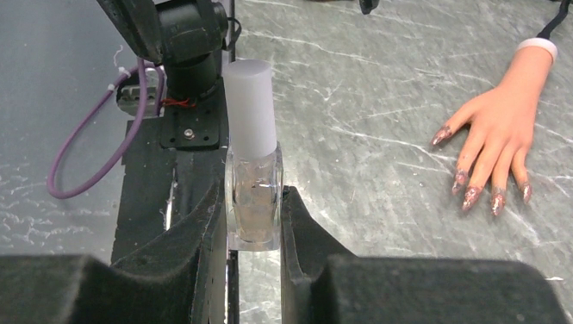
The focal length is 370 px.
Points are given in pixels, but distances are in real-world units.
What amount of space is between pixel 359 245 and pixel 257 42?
0.325 meters

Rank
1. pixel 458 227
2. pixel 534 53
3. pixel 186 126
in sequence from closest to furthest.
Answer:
pixel 458 227
pixel 186 126
pixel 534 53

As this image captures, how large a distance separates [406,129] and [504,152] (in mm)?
109

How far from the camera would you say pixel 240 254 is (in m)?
0.082

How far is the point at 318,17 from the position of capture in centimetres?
57.7

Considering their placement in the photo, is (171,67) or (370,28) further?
(370,28)

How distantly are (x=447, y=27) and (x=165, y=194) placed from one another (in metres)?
0.478

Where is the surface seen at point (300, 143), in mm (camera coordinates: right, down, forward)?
(16, -23, 453)

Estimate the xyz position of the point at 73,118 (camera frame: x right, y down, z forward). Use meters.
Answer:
(-0.271, -0.055, 0.461)

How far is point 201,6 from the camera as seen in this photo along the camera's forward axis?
1.193 feet

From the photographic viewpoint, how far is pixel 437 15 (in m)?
0.584

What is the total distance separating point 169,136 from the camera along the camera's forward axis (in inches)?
17.43

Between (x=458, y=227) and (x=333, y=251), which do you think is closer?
(x=333, y=251)

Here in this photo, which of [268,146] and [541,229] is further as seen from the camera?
[541,229]

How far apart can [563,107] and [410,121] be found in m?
0.206

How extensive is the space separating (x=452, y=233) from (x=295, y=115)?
0.224 m

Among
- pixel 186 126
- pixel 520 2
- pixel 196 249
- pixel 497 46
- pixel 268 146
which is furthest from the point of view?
pixel 520 2

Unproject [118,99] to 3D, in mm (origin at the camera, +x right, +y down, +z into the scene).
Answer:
(-219, -82, 475)

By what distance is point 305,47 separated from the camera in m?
0.540

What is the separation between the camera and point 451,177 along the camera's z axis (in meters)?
0.434

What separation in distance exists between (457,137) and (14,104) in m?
0.567

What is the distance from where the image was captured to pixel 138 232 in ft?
1.264

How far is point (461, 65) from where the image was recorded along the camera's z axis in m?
0.529
